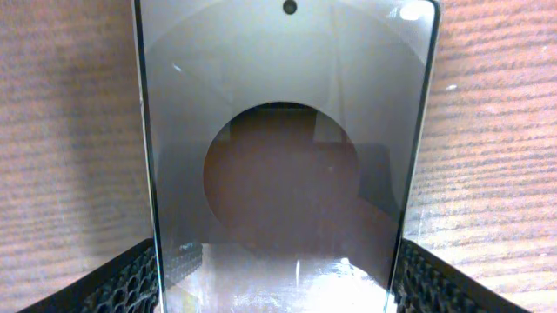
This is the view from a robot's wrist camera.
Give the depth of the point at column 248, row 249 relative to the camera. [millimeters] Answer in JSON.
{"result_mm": 98}
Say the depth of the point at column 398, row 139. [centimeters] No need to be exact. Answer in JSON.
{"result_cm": 9}
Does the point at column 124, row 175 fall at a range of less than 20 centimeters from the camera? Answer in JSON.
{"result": true}
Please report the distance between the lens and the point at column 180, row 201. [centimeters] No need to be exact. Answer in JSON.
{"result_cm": 9}
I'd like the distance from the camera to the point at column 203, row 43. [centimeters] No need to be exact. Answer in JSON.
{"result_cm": 8}
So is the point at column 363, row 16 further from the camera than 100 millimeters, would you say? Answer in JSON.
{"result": false}
